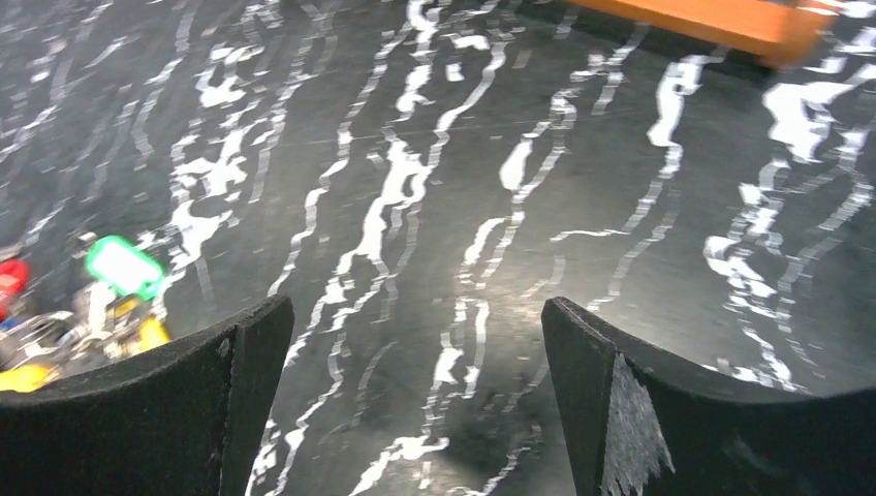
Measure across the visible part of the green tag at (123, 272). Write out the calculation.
True span ~ 2.4 cm
Edges: (113, 287), (138, 250)
Span in the image = sqrt((138 - 113)**2 + (287 - 250)**2) = 45 px
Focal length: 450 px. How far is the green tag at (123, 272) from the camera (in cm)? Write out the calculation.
Distance = focal length * true span / span in the image = 450 * 2.4 / 45 = 24.0 cm
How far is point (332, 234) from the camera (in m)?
0.229
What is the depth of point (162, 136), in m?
0.263
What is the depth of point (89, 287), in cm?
24.6
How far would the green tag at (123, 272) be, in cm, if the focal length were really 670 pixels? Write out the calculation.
Distance = focal length * true span / span in the image = 670 * 2.4 / 45 = 35.7 cm
